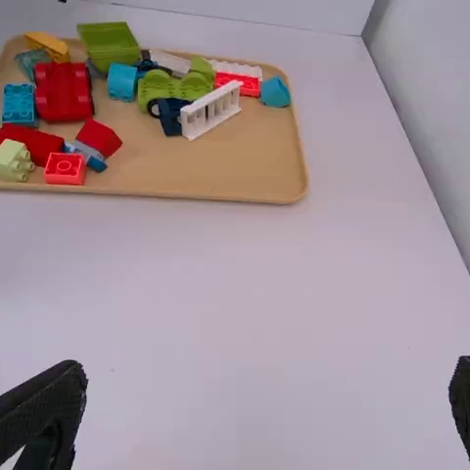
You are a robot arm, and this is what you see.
The estimated width of the red brick at <65, 168> is 0.039 m.
Of the blue sloped block at <275, 93> and the red brick at <65, 168>, the more distant from the viewpoint is the blue sloped block.
The real-world width of the blue sloped block at <275, 93> is close to 0.039 m.
The dark-blue block at <169, 117> and the pale green brick at <11, 163> differ in depth, and the closer of them is the pale green brick.
